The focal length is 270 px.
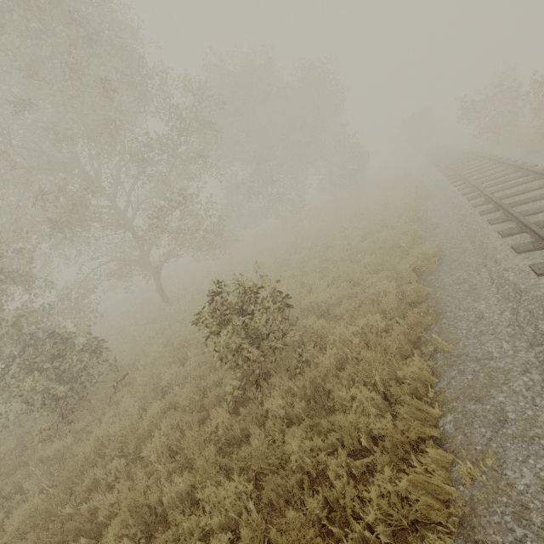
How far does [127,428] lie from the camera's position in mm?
5629

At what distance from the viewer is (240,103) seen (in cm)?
2206

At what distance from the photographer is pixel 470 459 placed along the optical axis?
2.85m

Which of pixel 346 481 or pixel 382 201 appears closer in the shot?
pixel 346 481

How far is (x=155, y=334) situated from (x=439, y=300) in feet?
36.8

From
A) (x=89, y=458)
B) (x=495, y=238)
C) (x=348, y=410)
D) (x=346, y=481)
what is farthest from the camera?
(x=495, y=238)

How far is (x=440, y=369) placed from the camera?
4.17 metres

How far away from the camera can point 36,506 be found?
4.92 m

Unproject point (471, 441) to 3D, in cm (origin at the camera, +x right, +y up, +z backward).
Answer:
(218, -186, -298)

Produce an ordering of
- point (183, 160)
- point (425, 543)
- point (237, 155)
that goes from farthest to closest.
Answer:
1. point (237, 155)
2. point (183, 160)
3. point (425, 543)

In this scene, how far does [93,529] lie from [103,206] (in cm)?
1417

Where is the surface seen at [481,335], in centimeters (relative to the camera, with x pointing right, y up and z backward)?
(323, -98, -420)

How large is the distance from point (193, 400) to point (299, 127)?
22.2 meters

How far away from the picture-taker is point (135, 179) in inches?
557

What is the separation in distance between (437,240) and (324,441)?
22.2ft

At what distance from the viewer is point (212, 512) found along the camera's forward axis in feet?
12.0

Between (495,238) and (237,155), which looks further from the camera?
(237,155)

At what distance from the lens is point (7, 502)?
6105 mm

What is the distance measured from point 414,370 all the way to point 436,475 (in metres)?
1.34

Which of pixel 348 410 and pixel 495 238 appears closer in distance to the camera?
pixel 348 410

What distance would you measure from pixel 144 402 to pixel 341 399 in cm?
515

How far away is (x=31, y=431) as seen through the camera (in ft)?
27.4

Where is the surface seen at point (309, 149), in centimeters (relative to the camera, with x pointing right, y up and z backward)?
(327, 1061, -2350)
